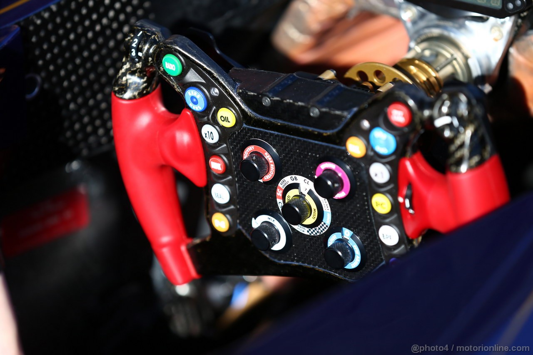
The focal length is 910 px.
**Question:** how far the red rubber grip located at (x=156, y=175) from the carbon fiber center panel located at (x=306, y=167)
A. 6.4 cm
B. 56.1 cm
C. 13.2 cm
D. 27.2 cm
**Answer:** C.

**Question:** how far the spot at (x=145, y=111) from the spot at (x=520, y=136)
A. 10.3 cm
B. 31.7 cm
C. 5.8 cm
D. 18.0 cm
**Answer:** B.

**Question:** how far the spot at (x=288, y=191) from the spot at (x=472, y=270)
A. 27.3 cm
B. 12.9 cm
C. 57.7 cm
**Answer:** B.

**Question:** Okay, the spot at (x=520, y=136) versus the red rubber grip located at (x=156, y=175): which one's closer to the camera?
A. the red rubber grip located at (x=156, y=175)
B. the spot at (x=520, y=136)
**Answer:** A.

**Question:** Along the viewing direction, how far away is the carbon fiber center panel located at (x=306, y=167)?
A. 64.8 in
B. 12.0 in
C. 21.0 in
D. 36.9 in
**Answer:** C.

